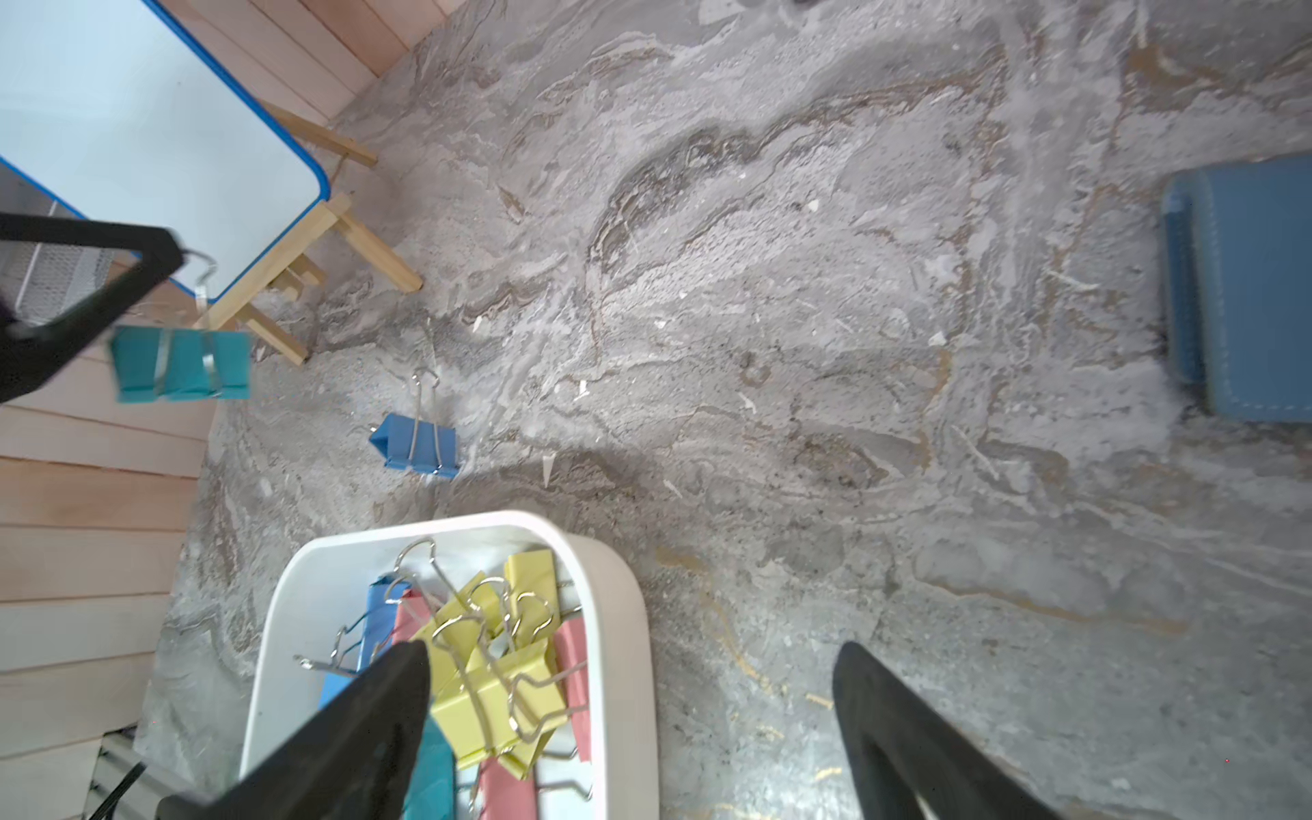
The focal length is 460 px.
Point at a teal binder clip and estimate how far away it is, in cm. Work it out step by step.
Location: (180, 365)
Opposite edges: (180, 329), (180, 400)
Span in the image = 400 − 329 = 71 px
Real span ≈ 3.2 cm
Distance from the camera = focal length × real span ÷ span in the image = 460 × 3.2 ÷ 71 = 20.7 cm
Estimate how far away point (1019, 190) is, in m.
0.186
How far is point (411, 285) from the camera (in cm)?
39.6
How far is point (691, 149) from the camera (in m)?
0.279
